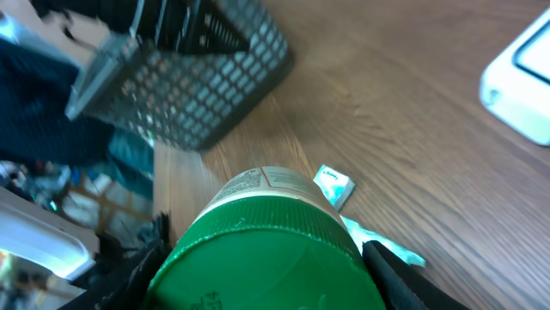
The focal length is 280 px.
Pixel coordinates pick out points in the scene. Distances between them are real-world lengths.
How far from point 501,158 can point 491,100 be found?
0.227 ft

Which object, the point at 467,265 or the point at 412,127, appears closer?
the point at 467,265

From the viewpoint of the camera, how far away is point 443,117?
36.6 centimetres

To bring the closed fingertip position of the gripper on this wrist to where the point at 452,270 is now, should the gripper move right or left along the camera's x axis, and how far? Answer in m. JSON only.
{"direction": "right", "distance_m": 0.186}

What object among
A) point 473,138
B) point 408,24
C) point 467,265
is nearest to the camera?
point 467,265

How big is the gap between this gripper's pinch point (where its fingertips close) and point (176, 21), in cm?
28.3

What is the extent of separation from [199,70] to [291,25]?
1.045 feet

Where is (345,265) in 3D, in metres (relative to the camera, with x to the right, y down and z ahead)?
(0.018, 0.028, 0.070)

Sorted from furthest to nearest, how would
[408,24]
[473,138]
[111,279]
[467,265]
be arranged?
1. [408,24]
2. [473,138]
3. [467,265]
4. [111,279]

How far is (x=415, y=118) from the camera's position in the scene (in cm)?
39.0

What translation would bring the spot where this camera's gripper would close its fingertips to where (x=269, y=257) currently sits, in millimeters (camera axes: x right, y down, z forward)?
(-1, -9, -25)

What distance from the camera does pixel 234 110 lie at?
0.625 m

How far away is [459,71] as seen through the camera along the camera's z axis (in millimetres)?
381

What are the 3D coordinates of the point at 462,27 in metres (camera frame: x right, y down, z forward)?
(0.283, -0.187, 0.411)

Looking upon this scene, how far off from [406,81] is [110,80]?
47.6cm

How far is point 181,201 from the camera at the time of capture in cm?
64.8

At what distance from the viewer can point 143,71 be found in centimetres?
47.7

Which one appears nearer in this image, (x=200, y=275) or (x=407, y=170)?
(x=200, y=275)

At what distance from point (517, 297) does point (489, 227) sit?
0.208 feet

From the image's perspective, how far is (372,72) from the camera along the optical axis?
18.77 inches

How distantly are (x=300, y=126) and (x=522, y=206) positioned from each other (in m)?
0.334

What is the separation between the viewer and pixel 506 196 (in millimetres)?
287

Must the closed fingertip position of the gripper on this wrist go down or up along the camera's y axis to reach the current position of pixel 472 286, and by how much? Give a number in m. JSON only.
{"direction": "down", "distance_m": 0.095}

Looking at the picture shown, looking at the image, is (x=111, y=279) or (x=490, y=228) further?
(x=490, y=228)

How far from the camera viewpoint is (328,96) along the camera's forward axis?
0.514m

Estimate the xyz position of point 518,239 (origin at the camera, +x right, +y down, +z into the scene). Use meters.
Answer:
(0.238, 0.083, 0.267)

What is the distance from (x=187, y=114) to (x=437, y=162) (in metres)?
0.456
